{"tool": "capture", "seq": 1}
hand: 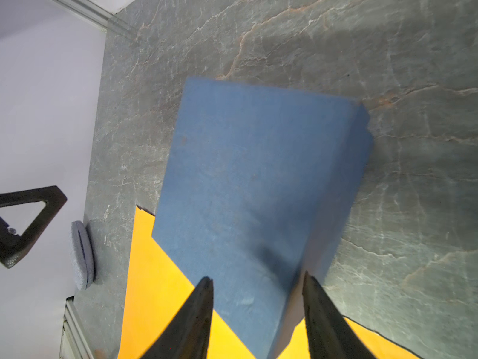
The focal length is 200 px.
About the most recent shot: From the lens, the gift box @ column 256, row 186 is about 11.1 centimetres away.
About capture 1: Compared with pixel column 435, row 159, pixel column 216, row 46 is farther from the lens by 14.0 centimetres.
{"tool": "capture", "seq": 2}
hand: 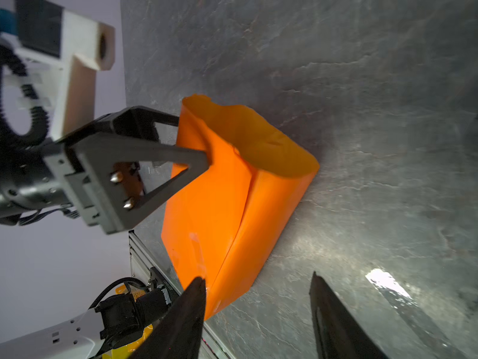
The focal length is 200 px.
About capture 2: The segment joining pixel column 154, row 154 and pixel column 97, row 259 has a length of 73.0 centimetres.
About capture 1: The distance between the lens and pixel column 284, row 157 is 10.0 centimetres.
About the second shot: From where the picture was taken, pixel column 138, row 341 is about 54.8 centimetres away.
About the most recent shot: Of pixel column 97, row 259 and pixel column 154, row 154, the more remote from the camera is pixel column 97, row 259.
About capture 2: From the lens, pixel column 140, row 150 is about 14.8 centimetres away.
